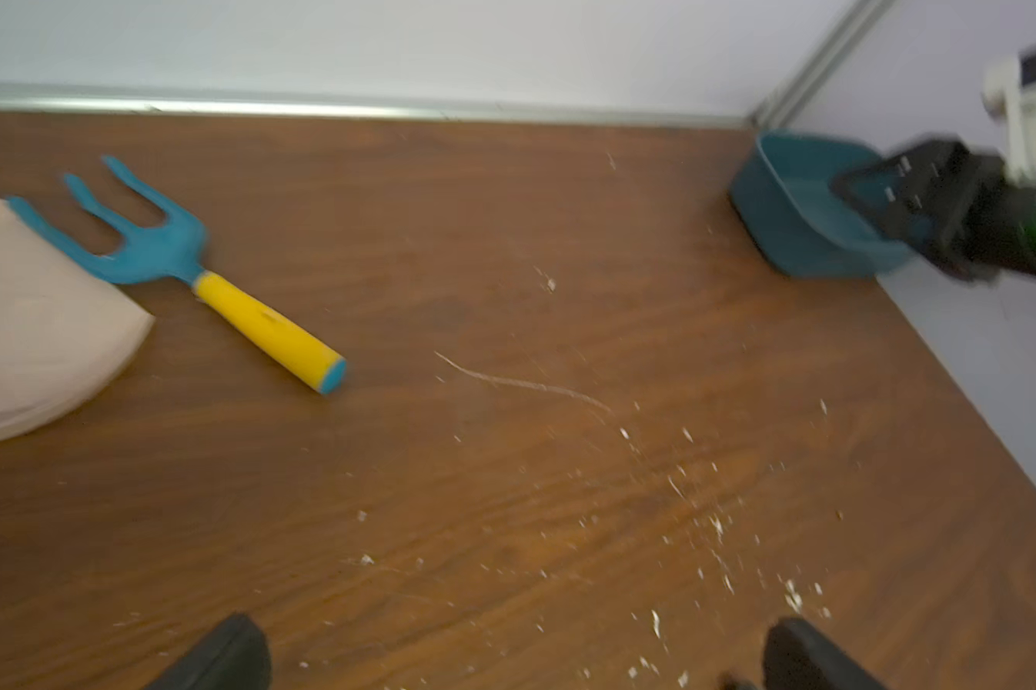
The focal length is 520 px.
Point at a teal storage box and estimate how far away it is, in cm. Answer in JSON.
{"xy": [812, 238], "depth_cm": 53.6}
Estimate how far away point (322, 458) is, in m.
0.311
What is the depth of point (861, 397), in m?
0.502
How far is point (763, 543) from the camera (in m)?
0.381
